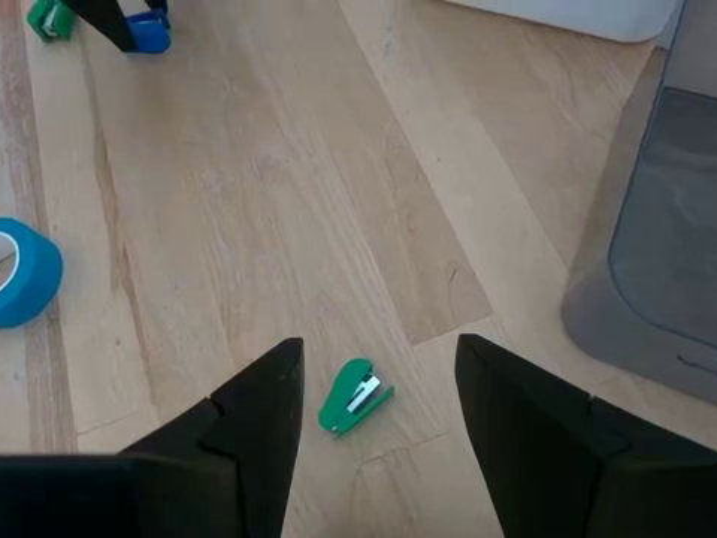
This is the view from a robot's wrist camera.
Query: Would you say the grey bin at (711, 269) sits under 500 mm away from the camera?
Result: yep
Query: Which is at less depth: the spot at (359, 87) or the spot at (8, 284)?
Result: the spot at (8, 284)
Query: How far is the spot at (153, 253) from where the picture was taken?
Result: 290 mm
